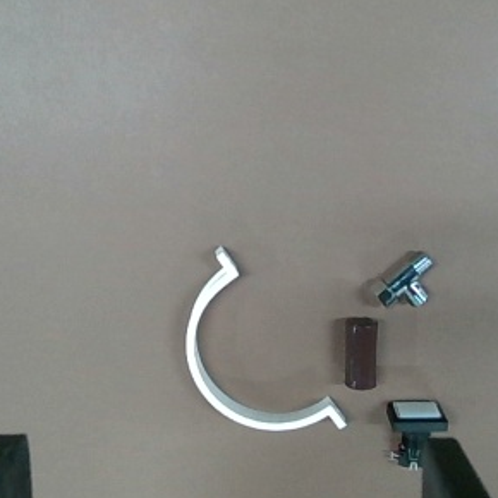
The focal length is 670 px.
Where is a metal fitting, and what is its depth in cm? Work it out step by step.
Position in the image: (397, 284)
Endpoints: (384, 304), (432, 266)
Span in the image = √((432 − 384)² + (304 − 266)²) = 61 px
Physical span ≈ 5.6 cm
Distance = focal length × physical span / span in the image = 670 × 5.6 / 61 = 61.5 cm
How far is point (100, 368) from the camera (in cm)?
61.9
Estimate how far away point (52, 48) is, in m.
0.58
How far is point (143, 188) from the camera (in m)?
0.60
